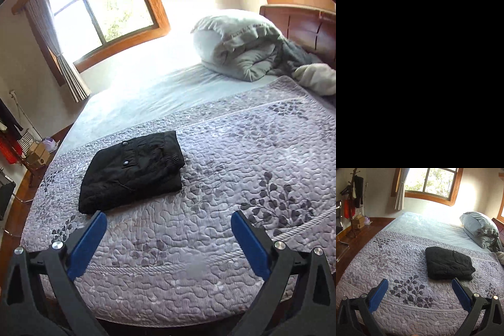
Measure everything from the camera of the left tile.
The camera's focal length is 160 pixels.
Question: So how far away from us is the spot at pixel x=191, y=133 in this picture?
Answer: approximately 58.2 centimeters

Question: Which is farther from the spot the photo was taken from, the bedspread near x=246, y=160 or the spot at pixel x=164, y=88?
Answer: the spot at pixel x=164, y=88

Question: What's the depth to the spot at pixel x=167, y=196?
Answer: approximately 42.0 centimeters

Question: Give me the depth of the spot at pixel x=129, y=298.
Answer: approximately 26.2 centimeters

